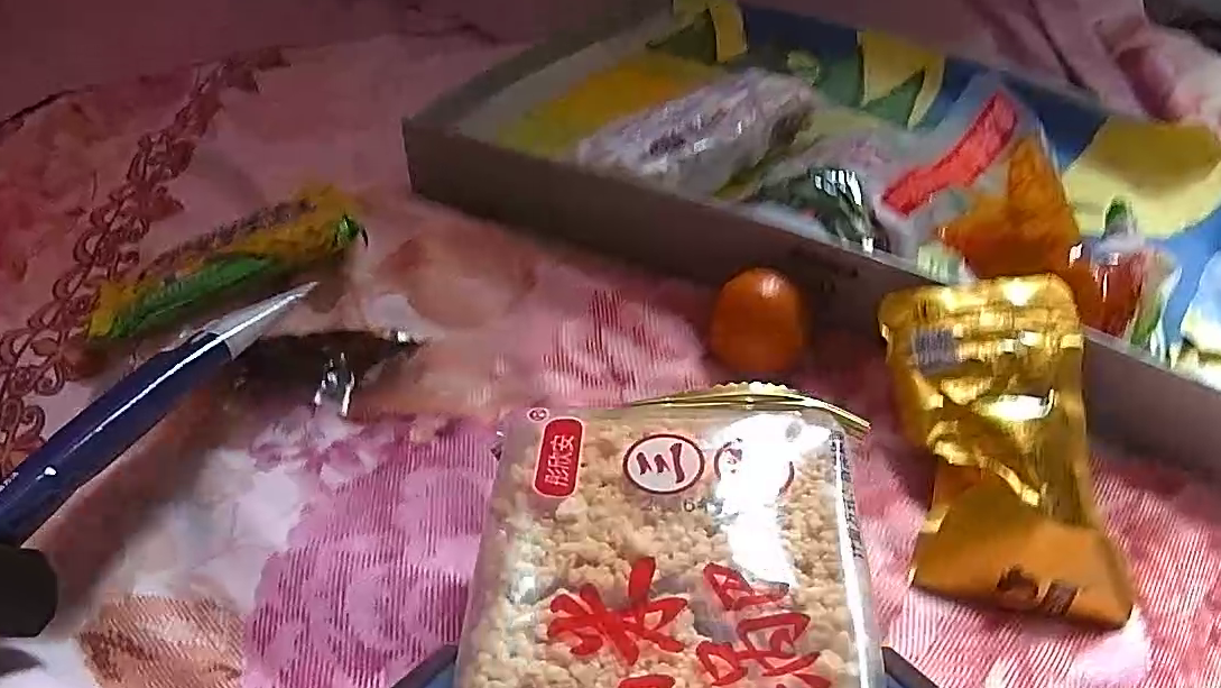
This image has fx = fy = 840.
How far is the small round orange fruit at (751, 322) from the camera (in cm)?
26.8
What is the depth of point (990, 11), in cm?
54.0
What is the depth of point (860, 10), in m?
0.579
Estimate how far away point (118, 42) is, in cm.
44.5
